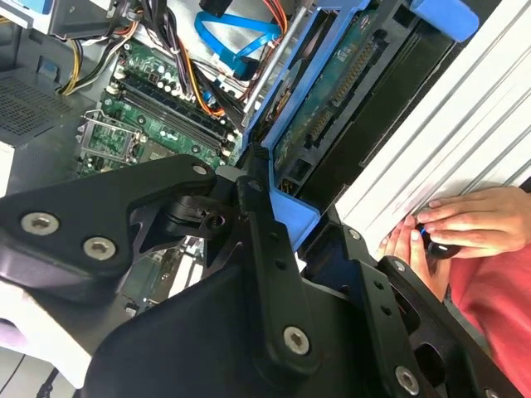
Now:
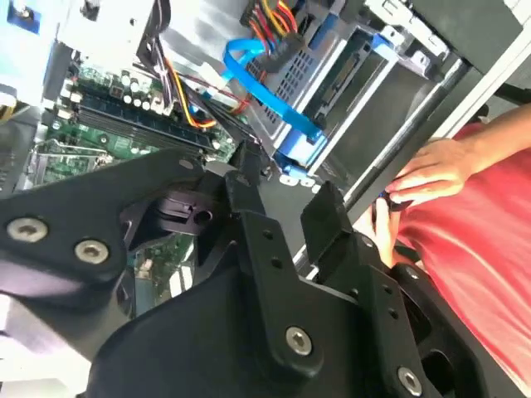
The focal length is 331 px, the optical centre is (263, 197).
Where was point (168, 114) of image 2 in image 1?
[189, 100]
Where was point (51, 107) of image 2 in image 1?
[107, 87]
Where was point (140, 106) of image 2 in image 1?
[169, 92]
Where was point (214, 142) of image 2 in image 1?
[228, 134]
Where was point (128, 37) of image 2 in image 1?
out of view
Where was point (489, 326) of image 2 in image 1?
out of view
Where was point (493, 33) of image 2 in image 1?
out of view
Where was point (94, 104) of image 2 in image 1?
[133, 84]
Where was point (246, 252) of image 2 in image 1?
on the gripper
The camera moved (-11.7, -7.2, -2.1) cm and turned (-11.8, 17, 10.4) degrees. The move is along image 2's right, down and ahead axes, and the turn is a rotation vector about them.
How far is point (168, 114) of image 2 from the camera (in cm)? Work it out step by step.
Match in image 1: (189, 100)
Lens distortion: small
Without the rotation = (189, 100) rotated by (11.8, -17, -10.4) degrees = (34, 29)
Shift in x = 34 - 168 = -134 px
Pixels from centre = 34 - 263 = -229 px
Depth = (focal length · move right - pixels from centre · move ahead) / shift = (331 · (-11.7) - (-229) · (-2.1)) / (-134) = (-3872.7 - 480.9) / (-134) = -4353.6 / (-134) = 32.5 cm
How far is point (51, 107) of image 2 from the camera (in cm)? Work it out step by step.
Match in image 1: (107, 87)
Lens distortion: small
Without the rotation = (107, 87) rotated by (11.8, -17, -10.4) degrees = (-98, 18)
Shift in x = -98 - 51 = -149 px
Pixels from centre = -98 - 263 = -361 px
Depth = (focal length · move right - pixels from centre · move ahead) / shift = (331 · (-11.7) - (-361) · (-2.1)) / (-149) = (-3872.7 - 758.1) / (-149) = -4630.8 / (-149) = 31.1 cm
